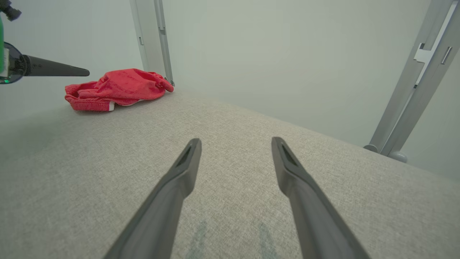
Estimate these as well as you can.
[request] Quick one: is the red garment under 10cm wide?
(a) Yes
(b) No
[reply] (a) Yes
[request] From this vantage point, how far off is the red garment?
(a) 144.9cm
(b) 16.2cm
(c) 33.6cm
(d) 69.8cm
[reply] (c) 33.6cm
